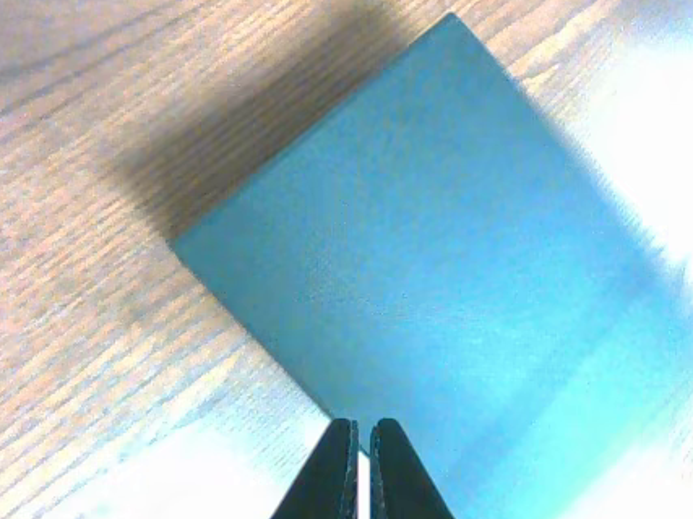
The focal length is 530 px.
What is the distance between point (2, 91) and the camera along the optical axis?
30.9cm

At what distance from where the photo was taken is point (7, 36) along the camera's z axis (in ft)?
1.021

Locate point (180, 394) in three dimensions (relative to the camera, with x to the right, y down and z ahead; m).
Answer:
(-0.101, 0.083, 0.325)

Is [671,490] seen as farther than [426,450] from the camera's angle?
Yes

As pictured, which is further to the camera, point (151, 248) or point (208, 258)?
point (151, 248)

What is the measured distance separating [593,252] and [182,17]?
29.5 cm

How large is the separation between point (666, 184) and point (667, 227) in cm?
3.7

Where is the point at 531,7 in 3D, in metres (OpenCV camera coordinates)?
(0.146, -0.199, 0.408)

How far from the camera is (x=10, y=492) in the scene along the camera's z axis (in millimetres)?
298

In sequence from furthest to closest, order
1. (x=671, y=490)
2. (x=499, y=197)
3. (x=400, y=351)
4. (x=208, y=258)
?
(x=671, y=490), (x=499, y=197), (x=400, y=351), (x=208, y=258)

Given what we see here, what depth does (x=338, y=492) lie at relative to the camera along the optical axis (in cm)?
6.7

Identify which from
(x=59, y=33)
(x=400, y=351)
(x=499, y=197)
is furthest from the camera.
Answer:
(x=59, y=33)

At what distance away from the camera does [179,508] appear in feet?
1.054

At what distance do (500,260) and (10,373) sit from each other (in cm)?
28.4

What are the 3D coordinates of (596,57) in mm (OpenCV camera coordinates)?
(204, -165, 422)

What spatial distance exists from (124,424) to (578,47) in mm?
430

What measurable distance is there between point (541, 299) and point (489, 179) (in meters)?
0.075

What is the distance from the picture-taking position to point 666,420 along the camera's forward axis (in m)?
0.423

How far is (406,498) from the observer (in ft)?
0.210

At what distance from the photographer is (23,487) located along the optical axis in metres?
0.300

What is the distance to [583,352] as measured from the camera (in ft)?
0.992

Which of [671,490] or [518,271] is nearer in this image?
[518,271]
